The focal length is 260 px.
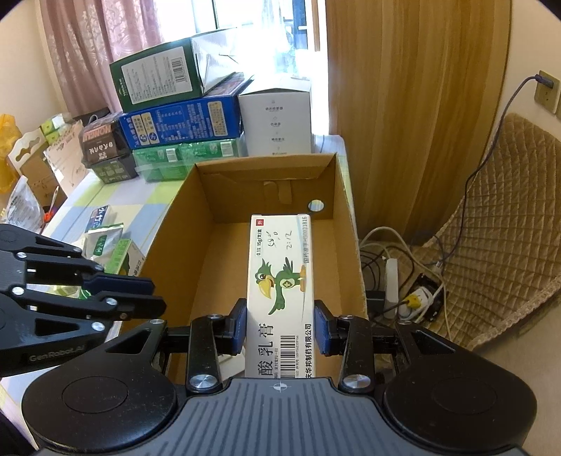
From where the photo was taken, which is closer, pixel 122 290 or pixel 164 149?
pixel 122 290

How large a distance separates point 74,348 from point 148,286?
97mm

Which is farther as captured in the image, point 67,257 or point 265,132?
point 265,132

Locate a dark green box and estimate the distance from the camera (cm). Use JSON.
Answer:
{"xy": [157, 77], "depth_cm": 38.6}

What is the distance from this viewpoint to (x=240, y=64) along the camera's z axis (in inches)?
22.16

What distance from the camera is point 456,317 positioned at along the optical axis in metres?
0.596

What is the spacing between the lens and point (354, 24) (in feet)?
1.366

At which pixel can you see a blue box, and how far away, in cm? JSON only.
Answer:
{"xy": [182, 122], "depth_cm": 46.3}

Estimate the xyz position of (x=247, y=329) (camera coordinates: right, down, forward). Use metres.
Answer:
(-0.016, 0.044, 0.129)

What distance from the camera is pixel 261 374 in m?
0.119

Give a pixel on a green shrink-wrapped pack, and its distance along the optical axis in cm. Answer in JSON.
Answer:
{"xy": [182, 156], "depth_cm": 51.5}

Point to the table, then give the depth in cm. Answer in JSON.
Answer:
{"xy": [105, 196], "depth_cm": 58.3}

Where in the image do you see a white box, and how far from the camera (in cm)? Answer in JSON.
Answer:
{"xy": [276, 119], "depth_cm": 45.5}

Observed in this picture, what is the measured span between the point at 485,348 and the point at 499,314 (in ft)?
0.404

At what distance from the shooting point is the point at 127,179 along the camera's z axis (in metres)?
0.614

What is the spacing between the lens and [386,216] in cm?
84.3

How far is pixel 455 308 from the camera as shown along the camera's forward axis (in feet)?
2.011

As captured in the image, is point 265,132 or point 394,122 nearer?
point 265,132

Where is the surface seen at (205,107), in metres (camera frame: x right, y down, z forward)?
(-0.139, -0.256, 0.434)

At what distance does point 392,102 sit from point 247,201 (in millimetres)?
465

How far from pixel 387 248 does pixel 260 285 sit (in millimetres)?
742

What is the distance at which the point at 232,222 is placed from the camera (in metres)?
0.456
